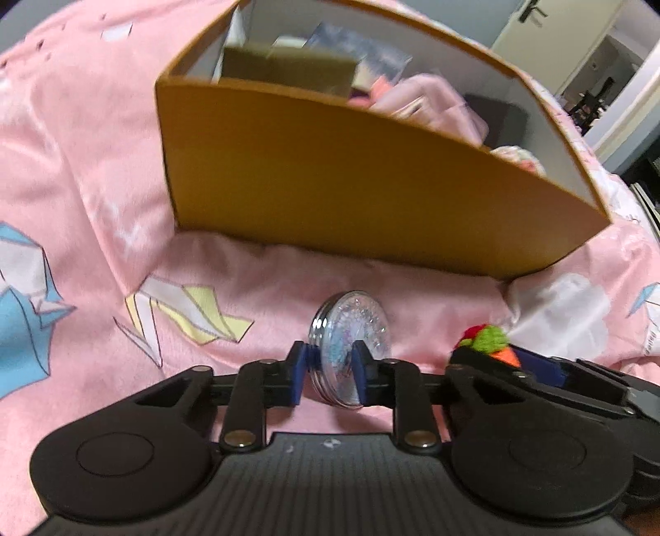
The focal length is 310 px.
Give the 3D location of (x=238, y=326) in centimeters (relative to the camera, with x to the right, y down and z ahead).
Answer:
(-5.6, 3.0, 17.6)

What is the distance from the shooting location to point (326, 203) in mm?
161

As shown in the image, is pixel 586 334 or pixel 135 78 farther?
pixel 586 334

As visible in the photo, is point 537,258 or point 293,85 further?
point 537,258

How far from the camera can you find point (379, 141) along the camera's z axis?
0.123 meters

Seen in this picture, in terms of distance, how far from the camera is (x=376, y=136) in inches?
4.75

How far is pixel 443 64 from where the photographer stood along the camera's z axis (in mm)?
256

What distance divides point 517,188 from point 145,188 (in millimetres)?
224

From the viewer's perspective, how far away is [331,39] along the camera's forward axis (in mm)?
210

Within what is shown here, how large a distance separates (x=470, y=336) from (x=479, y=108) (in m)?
0.234

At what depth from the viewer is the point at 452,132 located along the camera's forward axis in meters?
0.182

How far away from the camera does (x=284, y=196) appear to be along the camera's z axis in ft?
0.513

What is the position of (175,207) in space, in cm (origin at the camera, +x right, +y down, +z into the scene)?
(-9.3, -4.0, 16.4)

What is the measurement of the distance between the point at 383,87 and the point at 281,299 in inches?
6.43

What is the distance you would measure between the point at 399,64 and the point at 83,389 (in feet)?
0.988

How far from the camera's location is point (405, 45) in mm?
241

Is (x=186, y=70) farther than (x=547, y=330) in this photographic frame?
No

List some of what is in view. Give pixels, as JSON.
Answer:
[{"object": "clear glitter disc", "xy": [351, 351]}]
